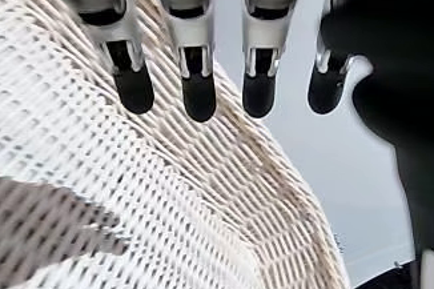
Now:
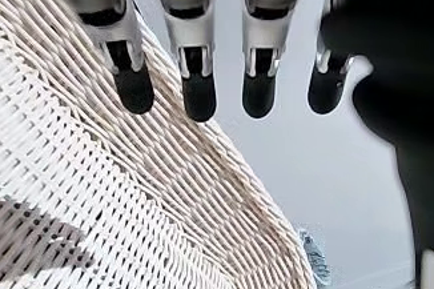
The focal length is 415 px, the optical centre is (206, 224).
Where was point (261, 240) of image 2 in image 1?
[281, 205]
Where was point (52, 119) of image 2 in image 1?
[67, 81]
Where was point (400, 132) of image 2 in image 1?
on the gripper
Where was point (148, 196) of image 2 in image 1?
[166, 162]
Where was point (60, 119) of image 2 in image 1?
[74, 82]
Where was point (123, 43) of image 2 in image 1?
on the gripper
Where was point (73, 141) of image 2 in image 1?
[89, 105]
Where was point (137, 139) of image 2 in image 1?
hidden
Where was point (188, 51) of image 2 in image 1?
on the gripper
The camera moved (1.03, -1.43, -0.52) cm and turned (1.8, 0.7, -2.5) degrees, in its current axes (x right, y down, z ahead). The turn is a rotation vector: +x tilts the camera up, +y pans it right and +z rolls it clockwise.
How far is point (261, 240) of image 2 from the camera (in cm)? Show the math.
Match in image 1: (281, 205)
Lens distortion: small
With the camera's turn undone = (281, 205) rotated by (-1.8, -0.7, 2.5) degrees = (276, 221)
Shift in y = 221 - 240 = -19 px
Pixels from centre = 221 - 224 = -3 px
Depth = (focal length * move down - pixels from centre * move ahead) / shift = (415 * (-1.43) - (-3) * (-0.52)) / (-19) = (-593.45 - 1.56) / (-19) = -595.01 / (-19) = 31.3 cm
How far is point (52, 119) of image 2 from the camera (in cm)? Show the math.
Match in image 1: (67, 81)
Lens distortion: small
With the camera's turn undone = (67, 81) rotated by (-1.8, -0.7, 2.5) degrees = (69, 89)
Shift in y = 89 - 119 = -30 px
Pixels from centre = 89 - 224 = -135 px
Depth = (focal length * move down - pixels from centre * move ahead) / shift = (415 * (-1.43) - (-135) * (-0.52)) / (-30) = (-593.45 - 70.2) / (-30) = -663.65 / (-30) = 22.1 cm
